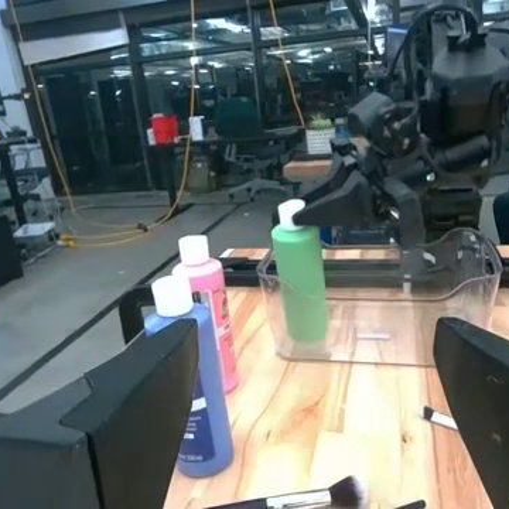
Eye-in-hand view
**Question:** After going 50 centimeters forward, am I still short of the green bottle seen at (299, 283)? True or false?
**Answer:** False

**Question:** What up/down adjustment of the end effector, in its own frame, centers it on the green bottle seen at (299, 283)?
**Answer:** Down by 13.4 centimeters

